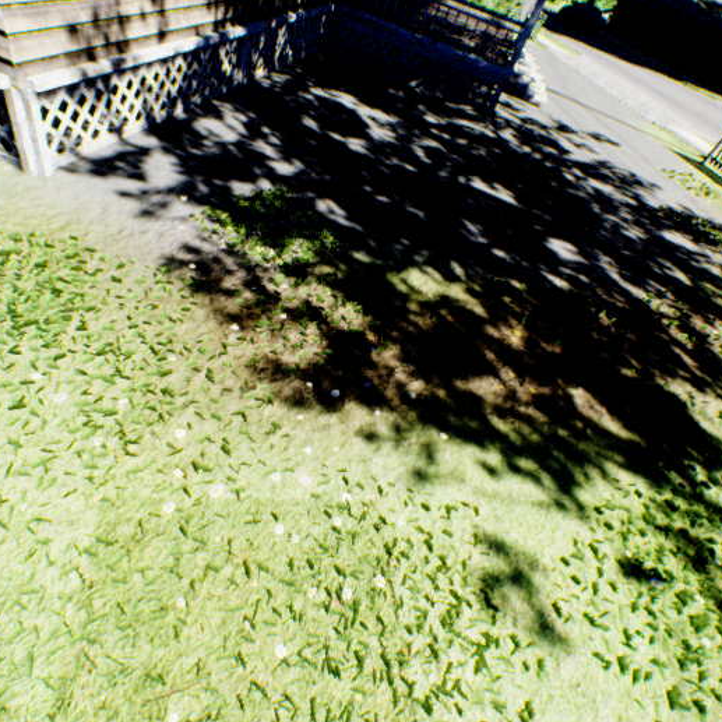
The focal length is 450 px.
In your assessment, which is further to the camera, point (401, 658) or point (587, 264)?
point (587, 264)

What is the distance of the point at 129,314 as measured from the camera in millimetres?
4002

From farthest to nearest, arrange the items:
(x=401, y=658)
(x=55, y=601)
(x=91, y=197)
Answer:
(x=91, y=197) → (x=401, y=658) → (x=55, y=601)

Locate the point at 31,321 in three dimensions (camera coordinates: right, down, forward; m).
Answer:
(-2.81, -0.34, 3.66)

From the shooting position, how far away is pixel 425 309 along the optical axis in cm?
546

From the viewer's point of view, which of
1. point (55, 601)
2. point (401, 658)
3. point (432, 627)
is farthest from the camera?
point (432, 627)

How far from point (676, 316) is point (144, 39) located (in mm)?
8690

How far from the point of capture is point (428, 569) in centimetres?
337

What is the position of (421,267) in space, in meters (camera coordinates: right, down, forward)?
(0.80, -1.28, 6.06)

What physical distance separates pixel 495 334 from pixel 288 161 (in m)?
4.32

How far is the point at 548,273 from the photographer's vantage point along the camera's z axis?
6980mm

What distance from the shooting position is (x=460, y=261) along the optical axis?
646 cm

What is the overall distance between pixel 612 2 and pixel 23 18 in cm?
8610

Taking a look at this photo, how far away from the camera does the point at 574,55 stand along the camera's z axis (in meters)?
24.9

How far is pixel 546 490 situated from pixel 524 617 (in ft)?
3.85

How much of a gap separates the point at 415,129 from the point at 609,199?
4610 mm

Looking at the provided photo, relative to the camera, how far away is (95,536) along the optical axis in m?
2.84

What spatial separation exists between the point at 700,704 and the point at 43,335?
5.61m

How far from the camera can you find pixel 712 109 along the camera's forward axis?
25.1m

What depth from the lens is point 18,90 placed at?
4.37 m

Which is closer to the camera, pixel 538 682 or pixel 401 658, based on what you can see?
pixel 401 658

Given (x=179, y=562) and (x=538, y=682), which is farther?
(x=538, y=682)

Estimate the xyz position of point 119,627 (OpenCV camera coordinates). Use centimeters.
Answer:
(-140, 153, 257)
